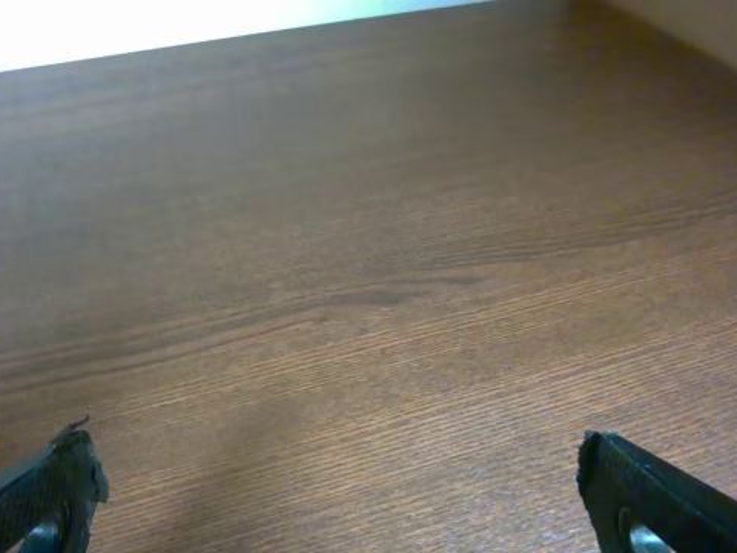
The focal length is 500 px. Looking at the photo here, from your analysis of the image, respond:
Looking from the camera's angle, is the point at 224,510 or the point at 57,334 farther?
the point at 57,334

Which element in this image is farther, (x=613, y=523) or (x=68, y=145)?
(x=68, y=145)

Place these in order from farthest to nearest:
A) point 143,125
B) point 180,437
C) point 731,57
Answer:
1. point 731,57
2. point 143,125
3. point 180,437

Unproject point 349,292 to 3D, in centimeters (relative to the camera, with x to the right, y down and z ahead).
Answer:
(-1.2, 1.0, 30.3)

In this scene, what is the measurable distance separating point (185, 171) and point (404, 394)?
0.25 m

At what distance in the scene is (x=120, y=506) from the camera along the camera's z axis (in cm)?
21.6

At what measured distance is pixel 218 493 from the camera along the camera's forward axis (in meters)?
0.22

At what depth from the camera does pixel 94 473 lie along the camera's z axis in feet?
0.30

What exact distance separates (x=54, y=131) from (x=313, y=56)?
0.27m

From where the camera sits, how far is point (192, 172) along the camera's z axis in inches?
15.11

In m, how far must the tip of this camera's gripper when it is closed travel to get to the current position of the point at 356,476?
0.14

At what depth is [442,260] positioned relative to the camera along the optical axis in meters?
0.32

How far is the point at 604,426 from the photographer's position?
9.80 inches

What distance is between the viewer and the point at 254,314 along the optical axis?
0.952 feet

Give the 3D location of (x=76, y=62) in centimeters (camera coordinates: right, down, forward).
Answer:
(-31.5, -23.1, 51.6)

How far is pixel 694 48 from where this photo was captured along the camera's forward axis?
551mm

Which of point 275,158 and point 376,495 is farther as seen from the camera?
point 275,158

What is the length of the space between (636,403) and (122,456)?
0.26 m

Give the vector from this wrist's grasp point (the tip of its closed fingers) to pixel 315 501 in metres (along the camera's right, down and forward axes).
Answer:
(-0.019, 0.066, 0.125)

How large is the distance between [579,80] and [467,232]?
0.868 ft

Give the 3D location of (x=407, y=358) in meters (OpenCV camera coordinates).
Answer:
(0.021, 0.045, 0.272)

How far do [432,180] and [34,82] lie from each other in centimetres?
41.7

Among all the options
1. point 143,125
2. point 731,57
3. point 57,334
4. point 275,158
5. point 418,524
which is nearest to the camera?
point 418,524

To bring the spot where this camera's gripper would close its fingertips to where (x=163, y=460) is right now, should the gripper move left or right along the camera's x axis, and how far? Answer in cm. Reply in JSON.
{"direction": "left", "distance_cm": 9.2}

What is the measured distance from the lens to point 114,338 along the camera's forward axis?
0.904 feet

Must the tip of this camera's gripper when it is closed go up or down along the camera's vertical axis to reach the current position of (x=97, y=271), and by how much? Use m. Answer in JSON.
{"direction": "up", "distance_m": 0.038}

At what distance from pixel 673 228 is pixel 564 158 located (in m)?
0.10
